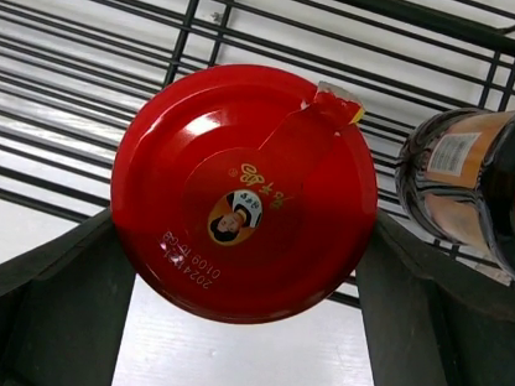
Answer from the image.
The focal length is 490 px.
Could you tell me whether the red cap at pixel (244, 183) would fit into a gap 40 mm wide? (Y/N)
Answer: N.
